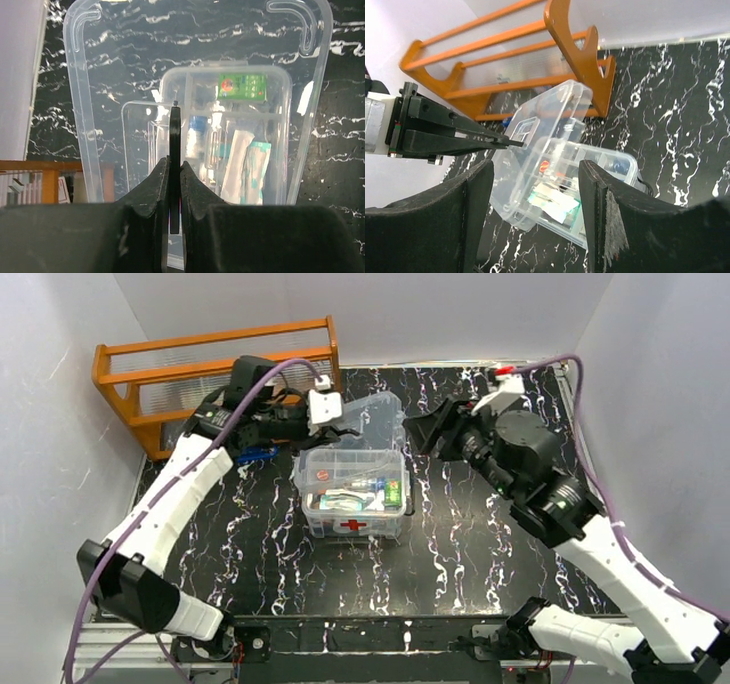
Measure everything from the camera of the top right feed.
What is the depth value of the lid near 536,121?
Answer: 28.2 centimeters
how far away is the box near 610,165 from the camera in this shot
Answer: 37.8 centimeters
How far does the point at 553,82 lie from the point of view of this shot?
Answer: 48.8 centimeters
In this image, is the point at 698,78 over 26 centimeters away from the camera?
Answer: Yes
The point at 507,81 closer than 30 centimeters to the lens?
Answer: No
